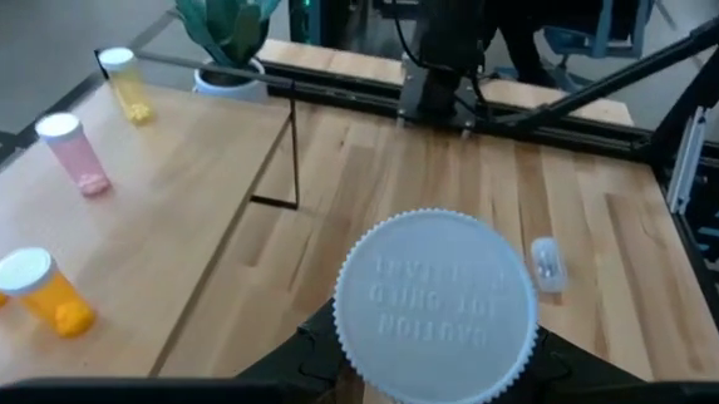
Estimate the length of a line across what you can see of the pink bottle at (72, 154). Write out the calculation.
Real span: about 2.3 cm
Edges: (62, 163), (88, 143)
Span in the image = sqrt((88 - 62)^2 + (163 - 143)^2) = 33 px
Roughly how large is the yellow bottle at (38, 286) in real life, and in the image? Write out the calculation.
Real span: about 6.3 cm
Edges: (8, 256), (84, 332)
Span in the image = sqrt((84 - 8)^2 + (332 - 256)^2) = 107 px
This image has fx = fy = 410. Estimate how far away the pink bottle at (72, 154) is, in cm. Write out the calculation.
Distance from the camera = focal length * real span / span in the image = 410 * 2.3 / 33 = 28.6 cm
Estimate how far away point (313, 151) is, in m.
0.609
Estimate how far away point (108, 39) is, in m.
2.344
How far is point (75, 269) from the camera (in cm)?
27.9
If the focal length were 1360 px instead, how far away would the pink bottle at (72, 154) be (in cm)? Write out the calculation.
Distance from the camera = focal length * real span / span in the image = 1360 * 2.3 / 33 = 94.8 cm
